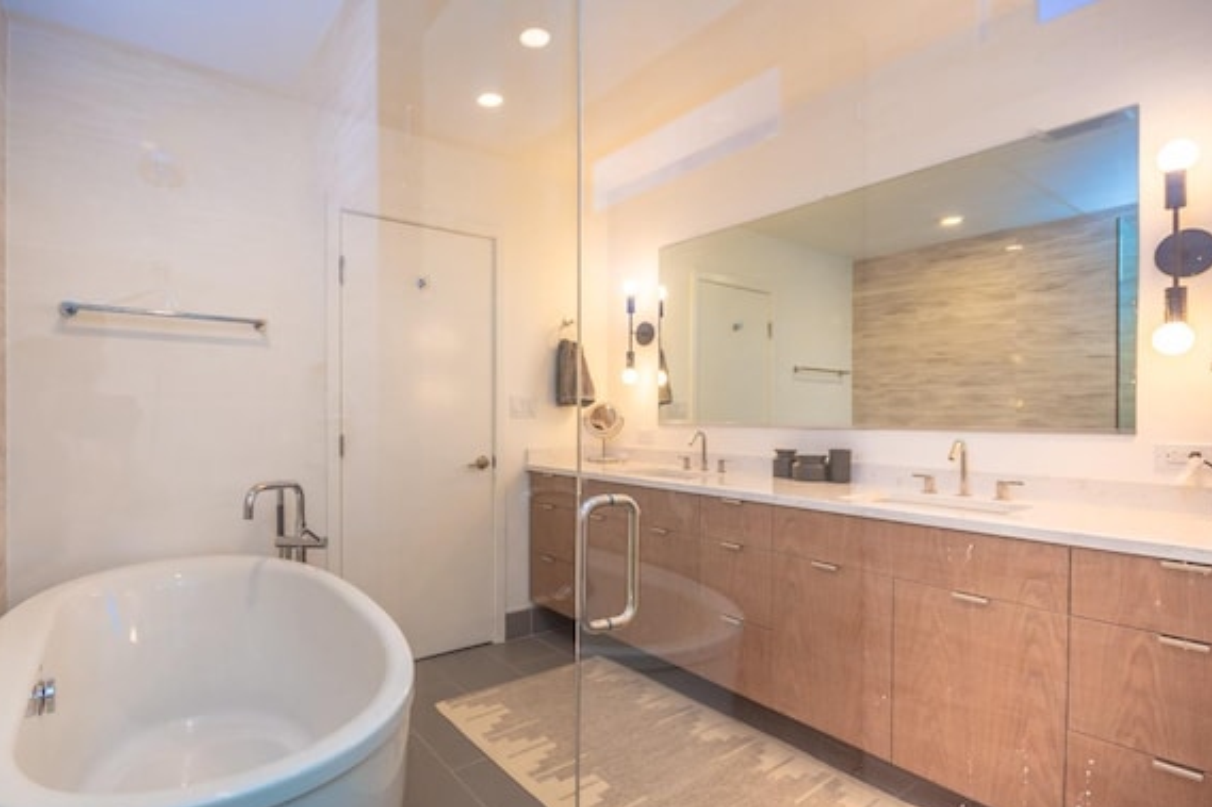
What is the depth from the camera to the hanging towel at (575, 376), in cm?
310.2
